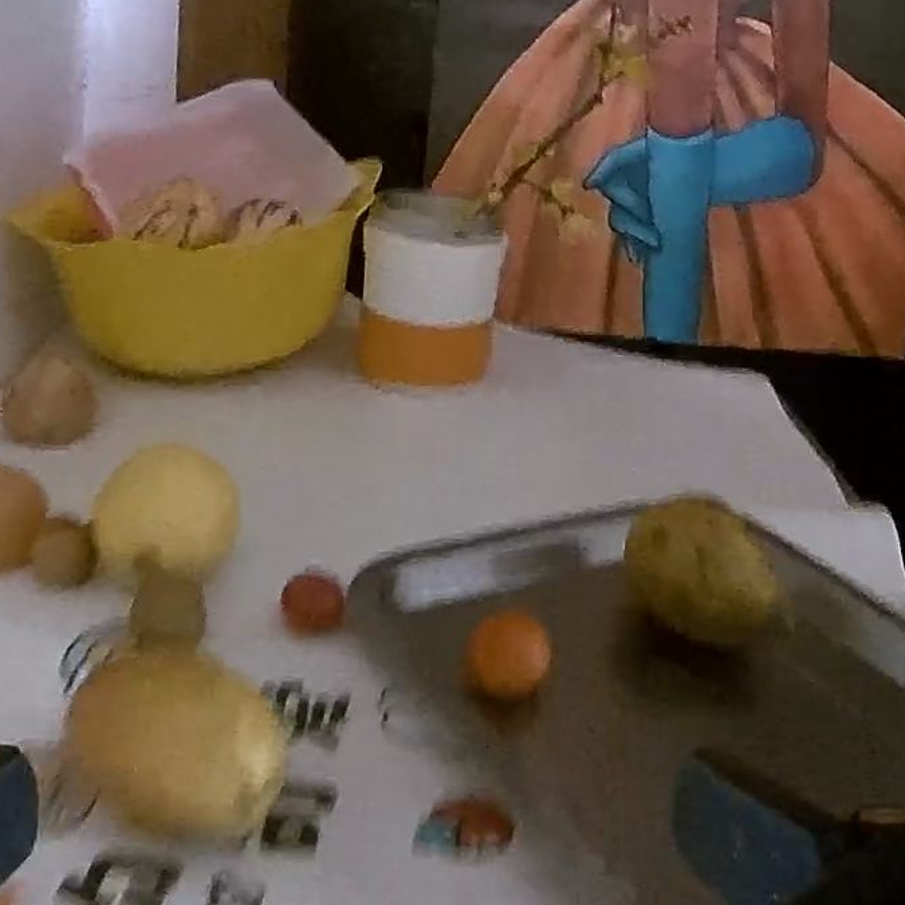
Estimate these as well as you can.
> Does the tiny reddish fruit at [506, 658] need a bigger clear spot on the shelf than the orange-and-white cup before the robot sets it down?
no
> Scanning the image from right to left, is the pale round fruit at [178, 743] passed before the orange-and-white cup?
no
> If you pan a magnifier upward starting at the photo's bottom edge, which of the orange-and-white cup or the pale round fruit at [178, 743] does it pass over first?
the pale round fruit
> After a horizontal mirror of the image, is the pale round fruit at [178, 743] found to the right or left of the tiny reddish fruit at [506, 658]?
right
> Suppose the picture is drawn on a screen starting at its top row. Which shows up first, the pale round fruit at [178, 743] or the orange-and-white cup?
the orange-and-white cup
> Rebuilding this photo as paper cutout layers, should the pale round fruit at [178, 743] be placed in front of the orange-and-white cup?
yes
